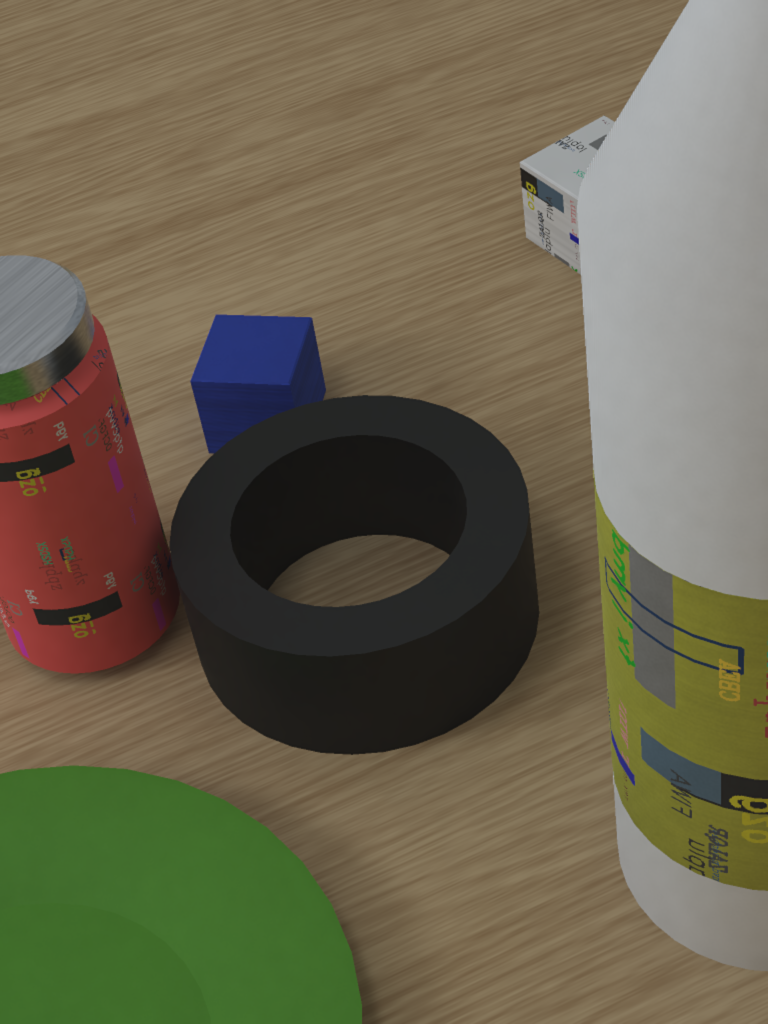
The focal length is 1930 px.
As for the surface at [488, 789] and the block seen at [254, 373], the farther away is the block seen at [254, 373].
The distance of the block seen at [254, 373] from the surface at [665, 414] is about 0.303 meters.
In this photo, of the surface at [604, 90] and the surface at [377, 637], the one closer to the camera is the surface at [377, 637].
